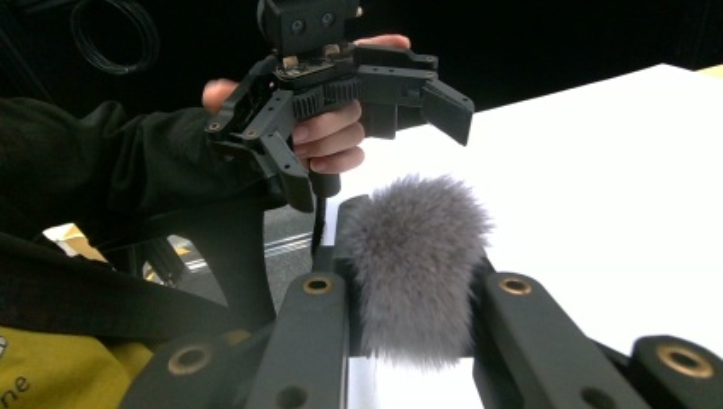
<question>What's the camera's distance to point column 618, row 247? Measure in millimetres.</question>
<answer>287 millimetres.</answer>
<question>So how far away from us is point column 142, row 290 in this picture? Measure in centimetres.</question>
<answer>35.5 centimetres.</answer>
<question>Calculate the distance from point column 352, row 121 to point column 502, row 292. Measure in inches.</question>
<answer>7.9 inches.</answer>
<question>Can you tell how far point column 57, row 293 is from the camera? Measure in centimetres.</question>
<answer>28.3 centimetres.</answer>
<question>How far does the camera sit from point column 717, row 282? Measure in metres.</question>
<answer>0.246 metres.</answer>
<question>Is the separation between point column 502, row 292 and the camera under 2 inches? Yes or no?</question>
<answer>No.</answer>
